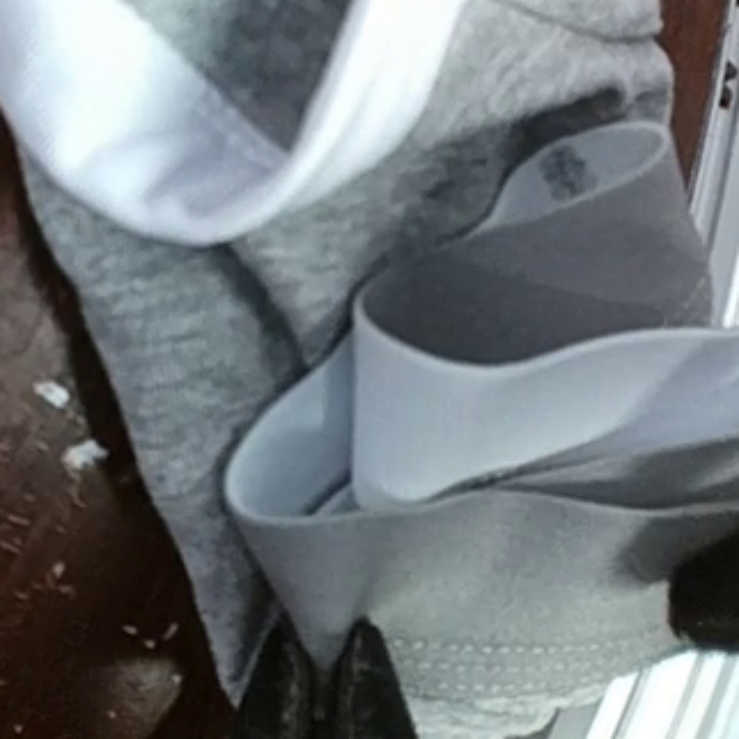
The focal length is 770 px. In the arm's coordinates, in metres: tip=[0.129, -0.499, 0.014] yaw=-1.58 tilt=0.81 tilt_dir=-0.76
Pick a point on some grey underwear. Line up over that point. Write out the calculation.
Grey underwear: at (478, 219)
Where the gripper would land: (294, 643)
Error right in the picture ≈ 0.012 m
Error up in the picture ≈ 0.057 m
Picture right, in the arm's axes = (cos(yaw), sin(yaw)) = (cos(-1.58), sin(-1.58)) = (-0.009, -1.000)
Picture up, in the arm's axes = (-sin(yaw), cos(yaw)) = (1.000, -0.009)
Move = error right · picture right + error up · picture up = 0.012 · (-0.009, -1.000) + 0.057 · (1.000, -0.009) = (0.057, -0.013) m
New position = tip + move = (0.129, -0.499) + (0.057, -0.013) = (0.186, -0.512) m
Distance to move = √(0.057² + (-0.013)²) = 0.058 m
Lined up before the move (within 0.02 m)? 0.058 ≥ 0.02, so no
